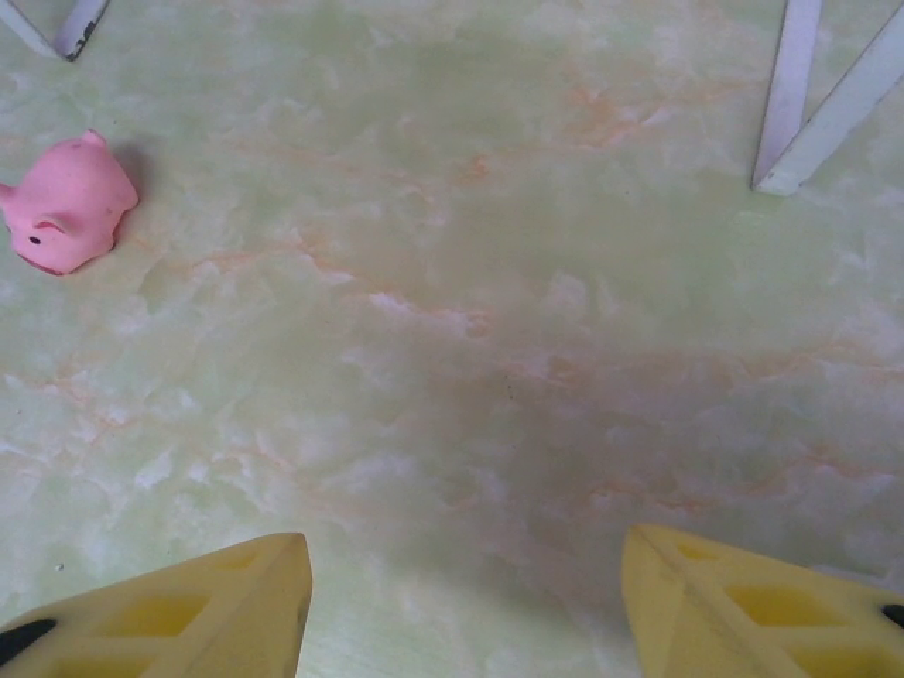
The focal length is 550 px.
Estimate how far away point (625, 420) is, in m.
0.169
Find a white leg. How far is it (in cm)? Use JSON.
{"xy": [793, 151], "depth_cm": 16.2}
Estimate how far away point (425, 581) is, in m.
0.160
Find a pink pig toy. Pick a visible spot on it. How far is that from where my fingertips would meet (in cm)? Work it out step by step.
Where the fingertips would meet: pixel (466, 555), depth ~ 9.3 cm
Pink pig toy: pixel (67, 205), depth ~ 18.0 cm
Forward = object depth - fingertip depth = 18.0 - 9.3 = 8.7 cm
Right of the fingertips ~ -13.0 cm
Down from the fingertips ~ -8.1 cm
Distance = sqrt(forward**2 + right**2 + down**2) = sqrt(8.7**2 + (-13.0)**2 + (-8.1)**2) = 17.6 cm
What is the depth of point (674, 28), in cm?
20.9
